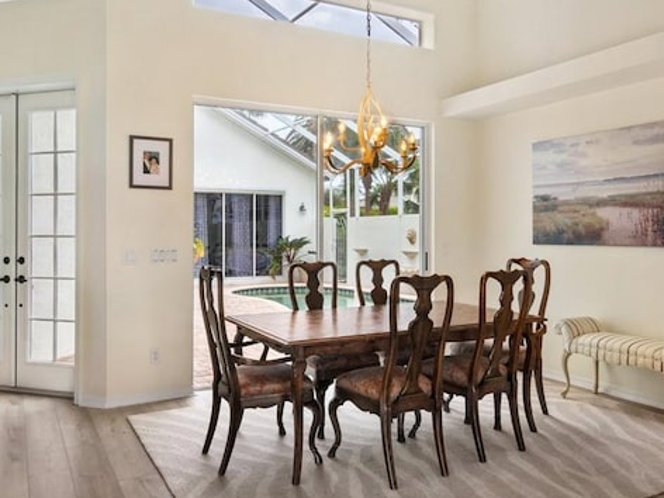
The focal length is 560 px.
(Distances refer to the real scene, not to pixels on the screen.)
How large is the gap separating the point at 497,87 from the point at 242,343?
10.7ft

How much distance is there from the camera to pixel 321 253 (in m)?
5.25

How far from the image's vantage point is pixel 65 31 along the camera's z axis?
4.17 m

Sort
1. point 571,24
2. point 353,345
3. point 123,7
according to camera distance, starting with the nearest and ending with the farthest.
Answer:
point 353,345
point 123,7
point 571,24

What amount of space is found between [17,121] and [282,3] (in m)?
2.45

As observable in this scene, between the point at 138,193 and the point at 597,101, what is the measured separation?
378 centimetres

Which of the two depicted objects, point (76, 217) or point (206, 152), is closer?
point (76, 217)

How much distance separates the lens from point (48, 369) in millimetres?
4477

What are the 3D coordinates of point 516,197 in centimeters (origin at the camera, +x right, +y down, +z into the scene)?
(177, -50, 547)

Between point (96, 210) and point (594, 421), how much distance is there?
3.86 metres

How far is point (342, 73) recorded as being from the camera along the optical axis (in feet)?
16.8

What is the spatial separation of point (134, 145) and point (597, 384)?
4.11 metres

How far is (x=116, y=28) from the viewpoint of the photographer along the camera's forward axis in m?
4.12

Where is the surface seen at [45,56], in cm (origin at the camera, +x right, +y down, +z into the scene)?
(-220, -147, 422)

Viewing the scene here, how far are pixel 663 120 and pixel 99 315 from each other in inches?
175

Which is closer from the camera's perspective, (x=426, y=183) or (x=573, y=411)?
(x=573, y=411)

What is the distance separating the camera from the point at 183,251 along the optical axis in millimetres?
4472

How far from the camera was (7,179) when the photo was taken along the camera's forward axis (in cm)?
453

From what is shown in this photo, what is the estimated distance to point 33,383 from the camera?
4516 millimetres

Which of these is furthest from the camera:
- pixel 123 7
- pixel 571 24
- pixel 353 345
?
pixel 571 24

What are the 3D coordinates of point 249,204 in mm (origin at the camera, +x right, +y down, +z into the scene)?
(-809, -437, 5494)

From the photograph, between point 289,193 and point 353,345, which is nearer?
point 353,345

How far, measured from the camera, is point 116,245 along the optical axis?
164 inches
